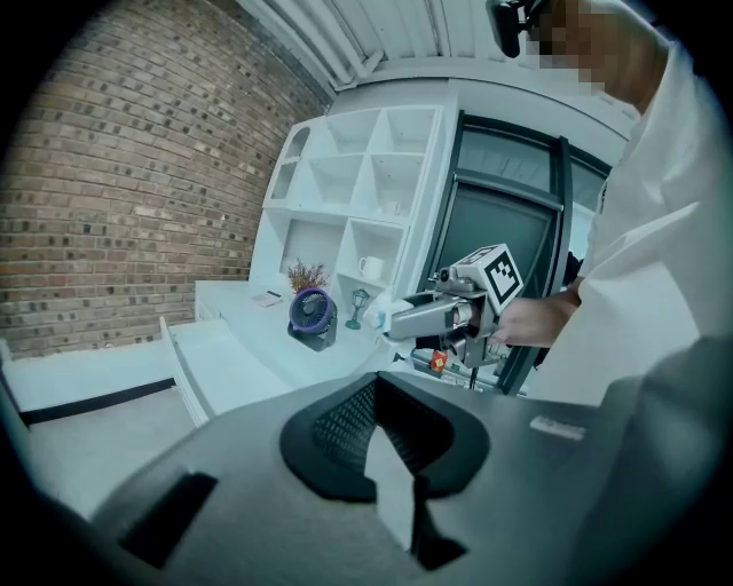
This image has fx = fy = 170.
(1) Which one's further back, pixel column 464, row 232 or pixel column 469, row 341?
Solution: Pixel column 464, row 232
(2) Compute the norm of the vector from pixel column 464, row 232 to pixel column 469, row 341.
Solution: 1.225 meters
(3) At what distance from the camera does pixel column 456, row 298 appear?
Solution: 0.196 meters
